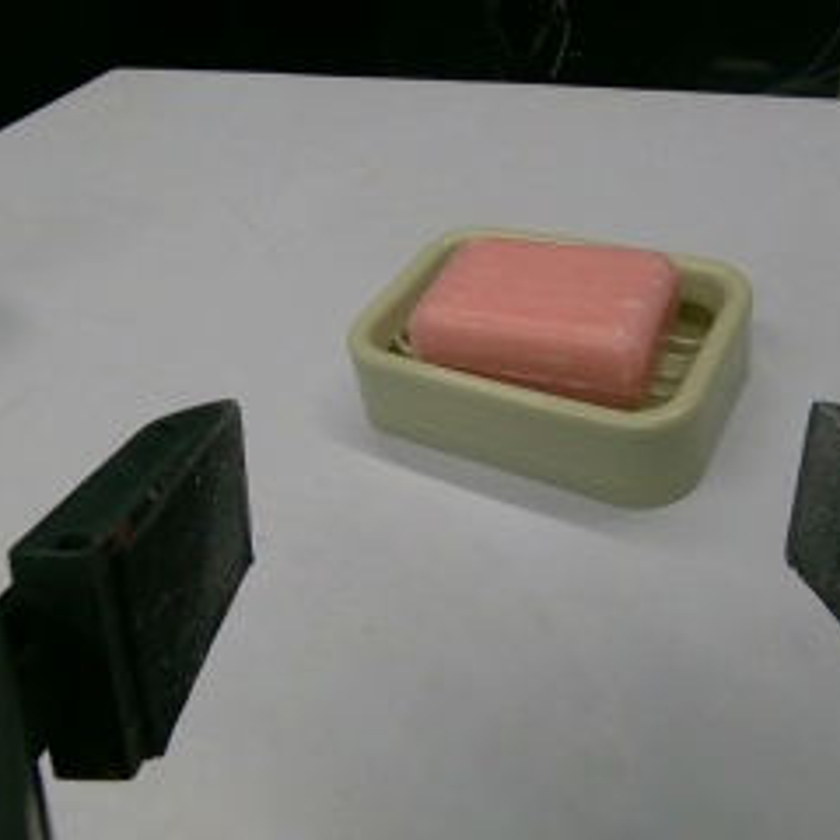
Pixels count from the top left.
the soap at x=547, y=316 depth (from camera) (cm) ... 22.8
the soap at x=547, y=316 end-to-end length (cm) ... 7.6
